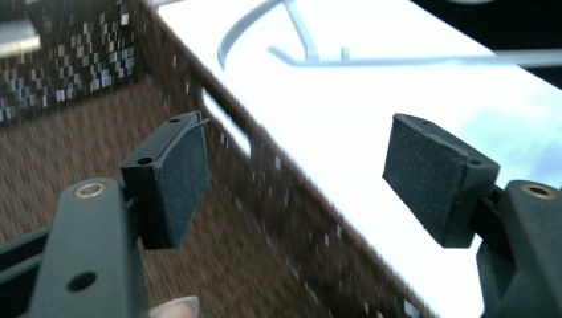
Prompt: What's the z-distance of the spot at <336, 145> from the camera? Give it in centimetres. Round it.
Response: 34 cm

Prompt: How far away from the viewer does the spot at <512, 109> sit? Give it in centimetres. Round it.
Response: 43 cm

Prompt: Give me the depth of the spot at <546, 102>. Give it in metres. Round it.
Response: 0.45 m

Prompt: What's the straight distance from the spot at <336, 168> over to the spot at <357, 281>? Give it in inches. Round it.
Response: 6 in

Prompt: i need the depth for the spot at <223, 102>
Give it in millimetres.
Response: 209 mm

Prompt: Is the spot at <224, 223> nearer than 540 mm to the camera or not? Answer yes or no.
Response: yes

